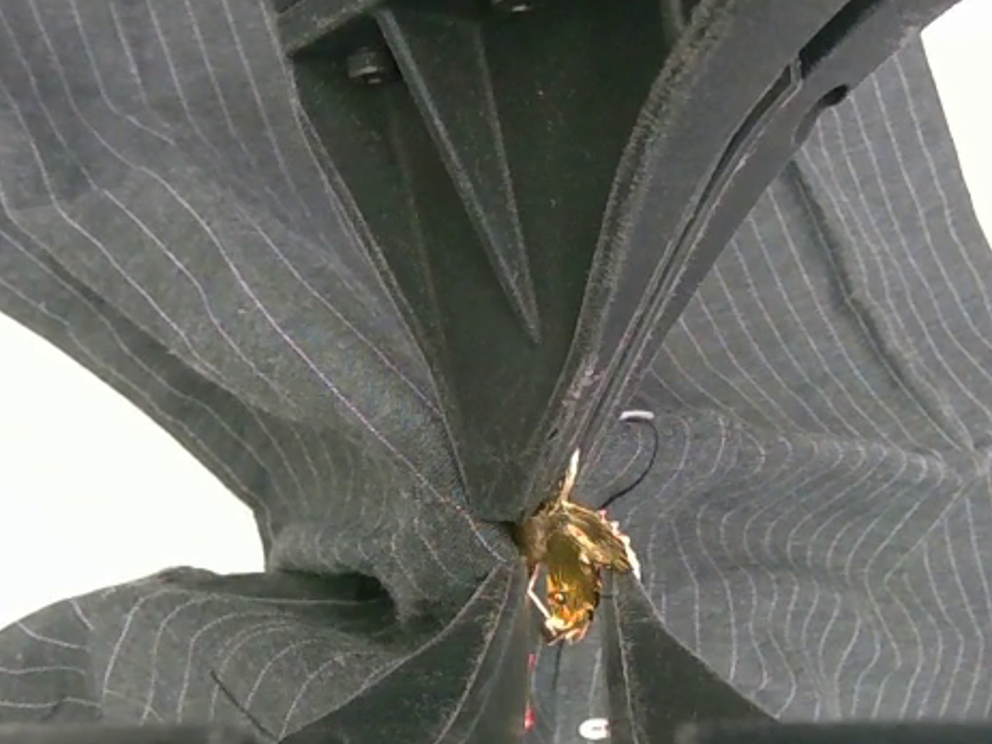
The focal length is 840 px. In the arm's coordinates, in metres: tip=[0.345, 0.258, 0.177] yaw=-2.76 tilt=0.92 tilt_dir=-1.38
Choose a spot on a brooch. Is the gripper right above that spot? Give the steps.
Brooch: at (573, 541)
Spot straight below the gripper: (565, 583)
Gap right in the picture ≈ 0.000 m
Gap up in the picture ≈ 0.008 m
Picture right, in the arm's axes = (cos(yaw), sin(yaw)) = (cos(-2.76), sin(-2.76)) = (-0.928, -0.372)
Picture up, in the arm's axes = (-sin(yaw), cos(yaw)) = (0.372, -0.928)
Move = gap right × picture right + gap up × picture up = 0.000 × (-0.928, -0.372) + 0.008 × (0.372, -0.928) = (0.003, -0.007) m
Goal = tip + move = (0.345, 0.258) + (0.003, -0.007) = (0.348, 0.251) m
Length of the move = √(0.003² + (-0.007)²) = 0.008 m
Lined up (within 0.02 m)? 0.008 < 0.02, so yes
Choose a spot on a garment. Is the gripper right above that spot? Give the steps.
Garment: at (853, 526)
Spot straight below the gripper: (565, 583)
Gap right in the picture ≈ 0.149 m
Gap up in the picture ≈ 0.002 m
Picture right, in the arm's axes = (cos(yaw), sin(yaw)) = (cos(-2.76), sin(-2.76)) = (-0.928, -0.372)
Picture up, in the arm's axes = (-sin(yaw), cos(yaw)) = (0.372, -0.928)
Move = gap right × picture right + gap up × picture up = 0.149 × (-0.928, -0.372) + 0.002 × (0.372, -0.928) = (-0.138, -0.057) m
Goal = tip + move = (0.345, 0.258) + (-0.138, -0.057) = (0.207, 0.201) m
Length of the move = √((-0.138)² + (-0.057)²) = 0.149 m
Lined up (within 0.02 m)? 0.149 ≥ 0.02, so no
